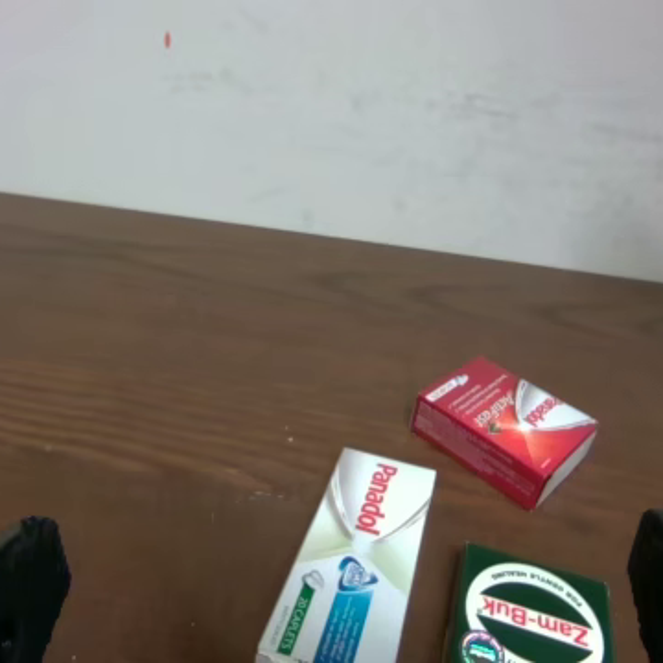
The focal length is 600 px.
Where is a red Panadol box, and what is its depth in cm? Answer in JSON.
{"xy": [516, 433], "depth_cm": 33.7}
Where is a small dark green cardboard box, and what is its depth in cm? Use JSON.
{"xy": [527, 606], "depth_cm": 25.0}
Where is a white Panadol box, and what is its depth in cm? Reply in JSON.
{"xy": [336, 625], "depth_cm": 23.1}
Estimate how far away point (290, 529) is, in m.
0.302
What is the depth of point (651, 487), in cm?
35.6
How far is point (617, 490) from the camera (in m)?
0.350
